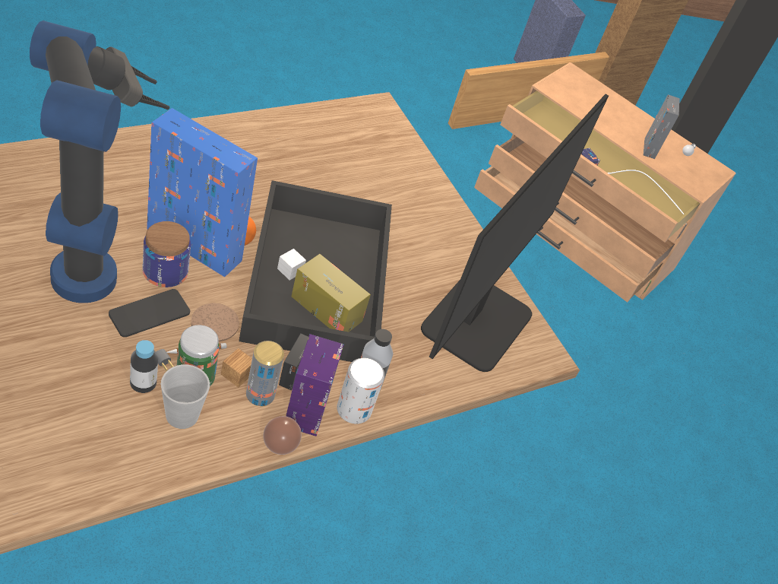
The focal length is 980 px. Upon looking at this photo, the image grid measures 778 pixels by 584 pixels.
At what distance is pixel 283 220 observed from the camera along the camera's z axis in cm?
209.3

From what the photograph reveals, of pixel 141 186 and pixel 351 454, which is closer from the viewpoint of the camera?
pixel 141 186

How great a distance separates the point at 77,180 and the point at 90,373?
13.71 inches

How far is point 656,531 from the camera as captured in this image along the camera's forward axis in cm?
272.9

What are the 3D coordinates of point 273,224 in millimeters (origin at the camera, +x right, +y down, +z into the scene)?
(-245, -143, 2080)

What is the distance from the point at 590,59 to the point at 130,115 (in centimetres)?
173.6

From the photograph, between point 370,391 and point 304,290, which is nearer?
point 370,391

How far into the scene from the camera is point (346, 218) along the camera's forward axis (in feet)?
6.946

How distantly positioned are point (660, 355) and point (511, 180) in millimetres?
755

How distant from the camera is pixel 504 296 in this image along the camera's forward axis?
207.6 centimetres

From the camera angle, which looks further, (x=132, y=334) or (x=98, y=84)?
(x=98, y=84)

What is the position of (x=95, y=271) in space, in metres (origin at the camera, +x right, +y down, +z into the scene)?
(-0.549, -0.038, 1.827)

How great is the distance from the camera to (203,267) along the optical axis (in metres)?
1.964

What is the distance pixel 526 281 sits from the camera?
3.263 meters

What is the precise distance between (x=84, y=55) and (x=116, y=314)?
1.706ft

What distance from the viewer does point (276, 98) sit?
142.00 inches

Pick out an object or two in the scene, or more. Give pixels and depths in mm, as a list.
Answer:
- charger (163, 358): 1778 mm
- cube (236, 367): 1770 mm

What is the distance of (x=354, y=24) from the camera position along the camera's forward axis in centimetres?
402.6
